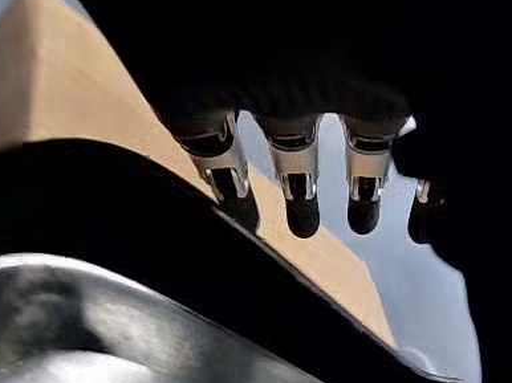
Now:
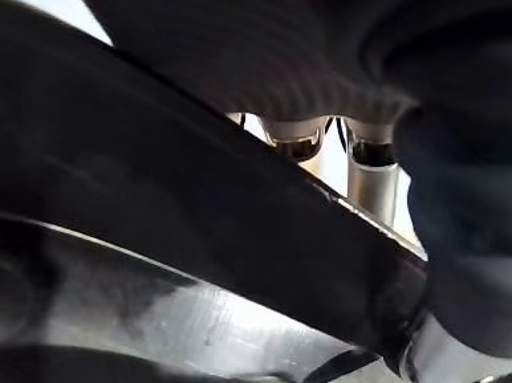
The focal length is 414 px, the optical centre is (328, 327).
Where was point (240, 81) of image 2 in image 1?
on the gripper
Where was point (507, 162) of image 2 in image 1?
on the gripper
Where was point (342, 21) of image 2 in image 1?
on the gripper
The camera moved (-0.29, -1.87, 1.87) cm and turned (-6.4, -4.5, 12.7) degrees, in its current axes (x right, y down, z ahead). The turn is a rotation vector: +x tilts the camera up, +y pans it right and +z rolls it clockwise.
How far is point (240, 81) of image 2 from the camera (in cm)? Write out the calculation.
Same point in image 1: it moves with the camera, so can't triangulate
Estimated depth ~ 9.1 cm
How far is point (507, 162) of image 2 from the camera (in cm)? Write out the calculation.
Same point in image 1: it moves with the camera, so can't triangulate
Estimated depth ~ 5.9 cm
